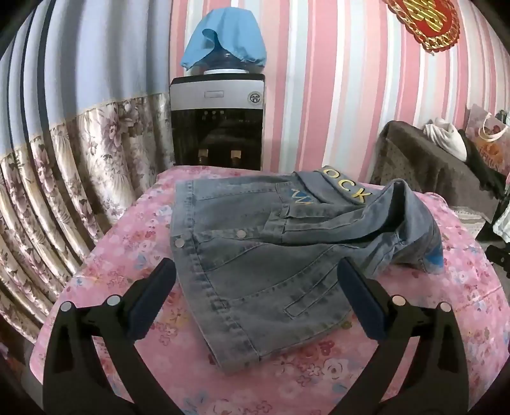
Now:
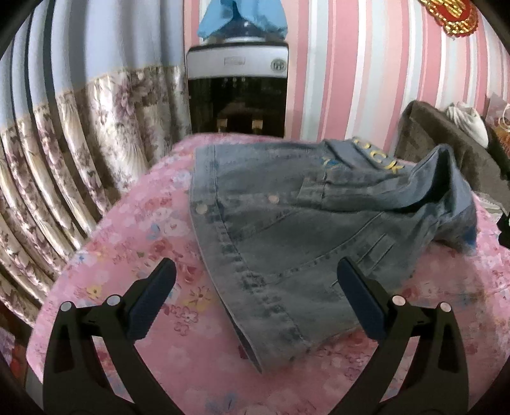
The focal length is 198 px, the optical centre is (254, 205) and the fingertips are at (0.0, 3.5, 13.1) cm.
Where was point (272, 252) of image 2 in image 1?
[237, 280]
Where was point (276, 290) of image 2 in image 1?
[238, 311]
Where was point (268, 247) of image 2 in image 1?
[235, 275]
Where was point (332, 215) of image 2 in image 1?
[289, 248]
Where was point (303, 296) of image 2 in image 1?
[259, 316]
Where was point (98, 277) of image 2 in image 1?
[95, 298]
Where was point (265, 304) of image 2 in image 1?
[226, 322]
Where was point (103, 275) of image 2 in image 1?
[99, 297]
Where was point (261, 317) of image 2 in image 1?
[223, 332]
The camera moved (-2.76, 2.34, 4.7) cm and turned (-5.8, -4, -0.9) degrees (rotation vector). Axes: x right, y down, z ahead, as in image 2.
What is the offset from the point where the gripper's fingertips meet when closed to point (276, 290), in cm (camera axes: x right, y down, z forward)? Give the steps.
Match in image 1: (238, 311)
Lens distortion: too large to triangulate
Depth by eye ~ 17.5 cm
Right of the camera ~ 2.1 cm
Down from the camera ~ 8.2 cm
Offset = (right, down, depth) - fingertips = (2.1, 8.2, 17.5) - (0.0, 3.5, 13.1) = (2.1, 4.7, 4.4) cm
Between the fingers? no
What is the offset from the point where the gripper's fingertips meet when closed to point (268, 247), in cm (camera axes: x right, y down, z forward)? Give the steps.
Match in image 1: (235, 275)
Lens distortion: too large to triangulate
Depth by eye ~ 22.4 cm
Right of the camera ~ 1.7 cm
Down from the camera ~ 4.9 cm
Offset = (right, down, depth) - fingertips = (1.7, 4.9, 22.4) - (0.0, 3.5, 13.1) = (1.7, 1.4, 9.3) cm
Between the fingers? no
